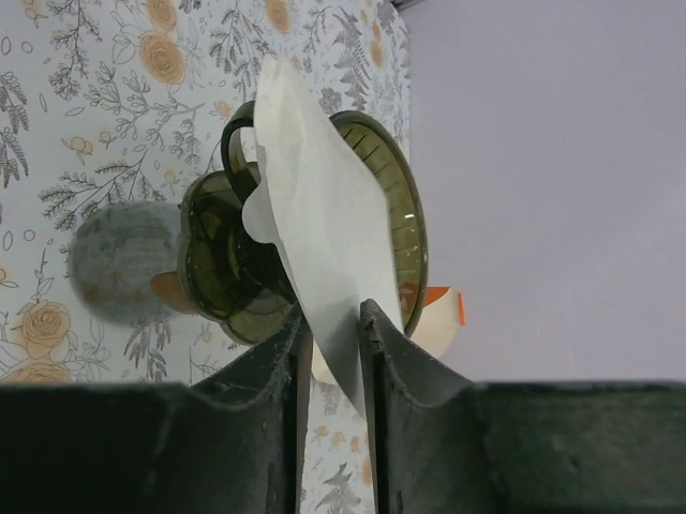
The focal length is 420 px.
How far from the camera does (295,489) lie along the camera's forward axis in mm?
109

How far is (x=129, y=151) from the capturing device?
308 millimetres

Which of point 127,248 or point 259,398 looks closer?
point 259,398

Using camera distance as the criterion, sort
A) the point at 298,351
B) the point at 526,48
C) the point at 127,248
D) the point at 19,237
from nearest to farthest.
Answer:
the point at 298,351, the point at 19,237, the point at 127,248, the point at 526,48

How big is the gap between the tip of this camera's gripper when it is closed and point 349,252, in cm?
2.1

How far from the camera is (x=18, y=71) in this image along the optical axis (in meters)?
0.253

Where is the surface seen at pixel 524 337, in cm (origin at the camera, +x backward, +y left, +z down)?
(-59.6, -26.2, 11.3)

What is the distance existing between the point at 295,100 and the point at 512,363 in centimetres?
57.2

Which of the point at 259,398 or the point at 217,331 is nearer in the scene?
the point at 259,398

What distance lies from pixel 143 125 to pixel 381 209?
0.227 metres

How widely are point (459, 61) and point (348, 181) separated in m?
0.659

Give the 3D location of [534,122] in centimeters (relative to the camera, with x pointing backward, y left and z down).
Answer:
(-62.9, -29.1, -20.5)

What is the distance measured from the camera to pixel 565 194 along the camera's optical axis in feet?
1.944

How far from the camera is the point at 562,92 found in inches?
24.10

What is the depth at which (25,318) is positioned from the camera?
246 mm

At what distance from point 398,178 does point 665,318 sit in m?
0.485

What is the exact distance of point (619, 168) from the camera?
0.560 metres

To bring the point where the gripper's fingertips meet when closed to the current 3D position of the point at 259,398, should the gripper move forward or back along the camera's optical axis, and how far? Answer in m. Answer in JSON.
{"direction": "back", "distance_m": 0.083}

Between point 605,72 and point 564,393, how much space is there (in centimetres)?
70.9

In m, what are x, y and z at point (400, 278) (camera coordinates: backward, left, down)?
(-0.222, -0.031, 0.011)

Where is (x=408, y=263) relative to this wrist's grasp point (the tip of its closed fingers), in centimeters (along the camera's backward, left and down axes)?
(-7.5, -3.8, -1.5)

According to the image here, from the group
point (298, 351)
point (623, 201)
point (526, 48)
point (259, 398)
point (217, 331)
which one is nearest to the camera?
point (259, 398)

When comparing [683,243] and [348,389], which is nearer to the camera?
[348,389]

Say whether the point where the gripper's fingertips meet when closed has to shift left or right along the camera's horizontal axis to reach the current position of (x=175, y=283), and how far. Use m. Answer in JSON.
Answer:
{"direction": "left", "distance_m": 0.085}

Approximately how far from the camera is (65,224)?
0.269 m

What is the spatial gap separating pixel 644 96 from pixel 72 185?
2.191ft

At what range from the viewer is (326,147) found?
14.7 cm
